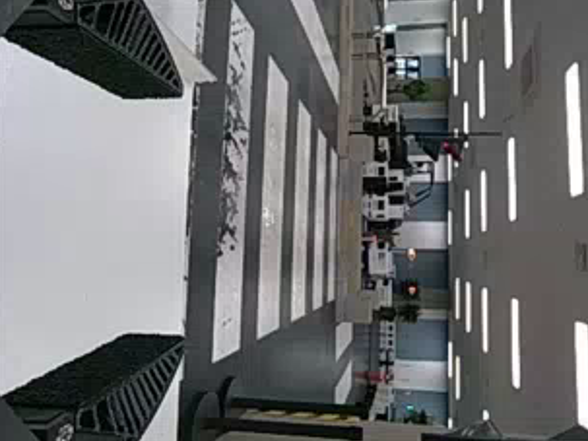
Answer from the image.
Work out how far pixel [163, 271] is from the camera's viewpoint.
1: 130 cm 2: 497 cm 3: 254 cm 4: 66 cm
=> 4
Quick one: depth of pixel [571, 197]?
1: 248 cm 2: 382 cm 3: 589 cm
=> 2
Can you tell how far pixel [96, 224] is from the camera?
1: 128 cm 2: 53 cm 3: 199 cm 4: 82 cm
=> 2
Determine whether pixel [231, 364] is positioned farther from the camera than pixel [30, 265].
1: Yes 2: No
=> 1
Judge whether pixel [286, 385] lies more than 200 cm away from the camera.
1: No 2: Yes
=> 2
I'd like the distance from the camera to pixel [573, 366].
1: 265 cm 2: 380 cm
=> 2
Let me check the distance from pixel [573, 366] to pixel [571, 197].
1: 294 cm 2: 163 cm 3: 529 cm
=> 2
